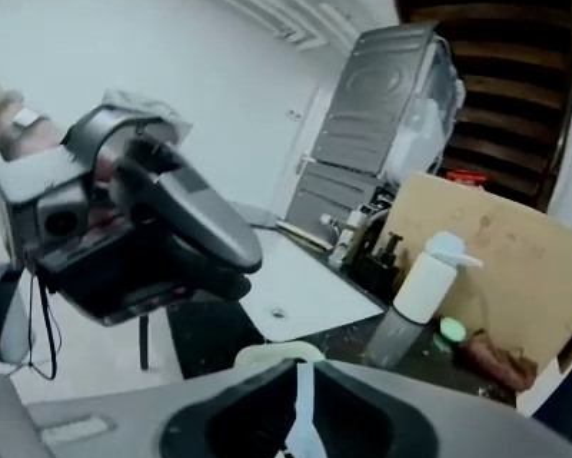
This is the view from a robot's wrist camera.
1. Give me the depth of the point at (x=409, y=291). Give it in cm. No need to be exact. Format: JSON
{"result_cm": 40}
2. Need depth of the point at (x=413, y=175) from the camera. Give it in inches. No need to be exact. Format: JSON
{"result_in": 20}
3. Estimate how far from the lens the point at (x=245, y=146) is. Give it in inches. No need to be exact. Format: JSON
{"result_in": 102}
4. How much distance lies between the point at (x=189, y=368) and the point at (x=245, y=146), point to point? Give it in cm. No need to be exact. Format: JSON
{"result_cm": 273}
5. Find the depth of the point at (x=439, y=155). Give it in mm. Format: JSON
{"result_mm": 1020}
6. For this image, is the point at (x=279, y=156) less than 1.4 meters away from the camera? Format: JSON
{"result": false}
